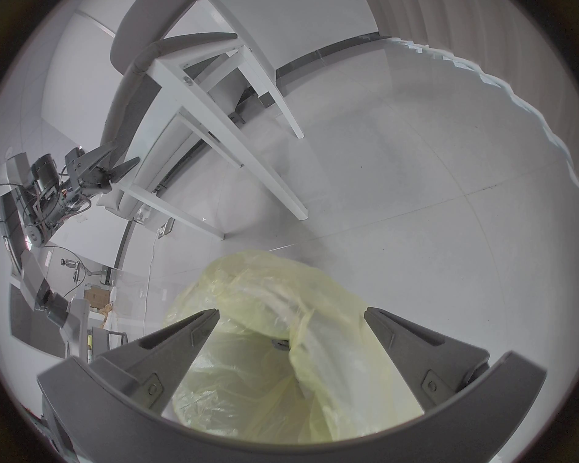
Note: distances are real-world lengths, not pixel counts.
Please compute the straight-line distance between point (411, 209) and point (171, 276). Tell me briefly.
Around 958mm, point to point.
Please compute the straight-line distance between point (159, 158) and point (415, 232). Tell me briefly.
Around 1738mm, point to point.
Please compute the straight-line distance between point (402, 293) and point (389, 196). Tell me briefly.
Around 202mm, point to point.
Distance of point (402, 293) from the lens? Tell me briefly.
I'd estimate 229mm.
